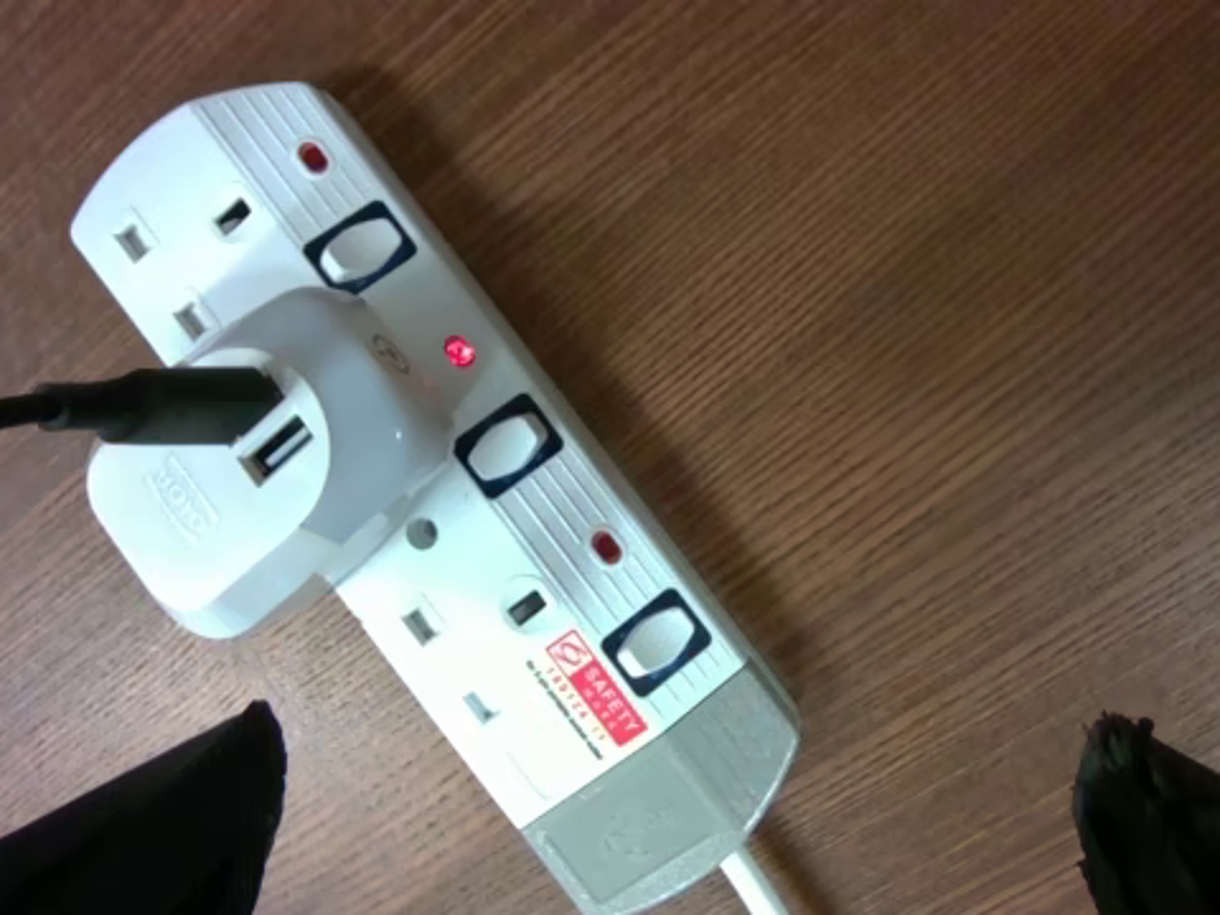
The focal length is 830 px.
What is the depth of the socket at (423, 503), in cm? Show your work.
True size ≈ 6.4 cm
Opposite edges: (323, 580), (562, 399)
Size in pixels = √((562 - 323)² + (580 - 399)²) = 300 px
Distance = focal length · true size / size in pixels = 830 · 6.4 / 300 = 17.7 cm
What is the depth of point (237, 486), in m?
0.151
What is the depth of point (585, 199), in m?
0.198
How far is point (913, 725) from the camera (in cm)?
19.8
